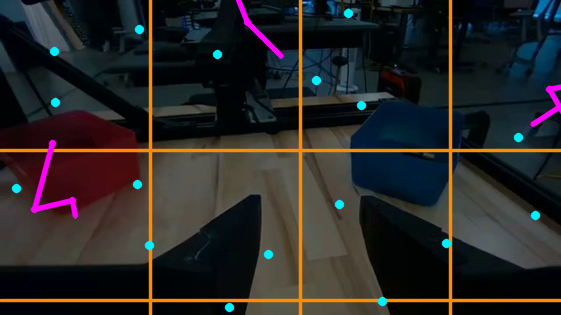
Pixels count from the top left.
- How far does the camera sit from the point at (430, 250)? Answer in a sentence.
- Relative to the camera, the point at (430, 250) sits at a depth of 2.5 in.
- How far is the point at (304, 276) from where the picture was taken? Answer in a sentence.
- From the viewpoint of this photo, the point at (304, 276) is 10.5 in away.
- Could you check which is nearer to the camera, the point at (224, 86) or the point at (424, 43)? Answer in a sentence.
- Depth-wise, of the point at (224, 86) and the point at (424, 43), the nearer is the point at (224, 86).
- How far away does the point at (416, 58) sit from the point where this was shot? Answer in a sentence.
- From the lens, the point at (416, 58) is about 154.2 in away.
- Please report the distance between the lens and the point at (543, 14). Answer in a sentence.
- From where the picture was taken, the point at (543, 14) is about 145.9 in away.
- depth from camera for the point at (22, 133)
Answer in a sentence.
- The camera depth at the point at (22, 133) is 16.4 in.
